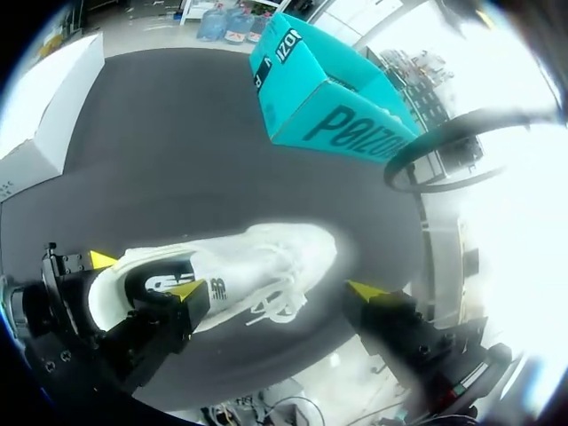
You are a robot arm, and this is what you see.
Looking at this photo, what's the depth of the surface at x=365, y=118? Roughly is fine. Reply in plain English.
In camera coordinates, the surface at x=365, y=118 has a depth of 26cm.
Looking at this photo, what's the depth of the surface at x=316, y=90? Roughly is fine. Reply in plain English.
In camera coordinates, the surface at x=316, y=90 has a depth of 19cm.
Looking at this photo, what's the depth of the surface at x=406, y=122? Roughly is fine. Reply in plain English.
In camera coordinates, the surface at x=406, y=122 has a depth of 40cm.
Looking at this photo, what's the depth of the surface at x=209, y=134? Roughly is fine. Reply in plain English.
In camera coordinates, the surface at x=209, y=134 has a depth of 26cm.
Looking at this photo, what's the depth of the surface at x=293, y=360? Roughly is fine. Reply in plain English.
In camera coordinates, the surface at x=293, y=360 has a depth of 24cm.
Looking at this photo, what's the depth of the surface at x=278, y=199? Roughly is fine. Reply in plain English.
In camera coordinates, the surface at x=278, y=199 has a depth of 29cm.
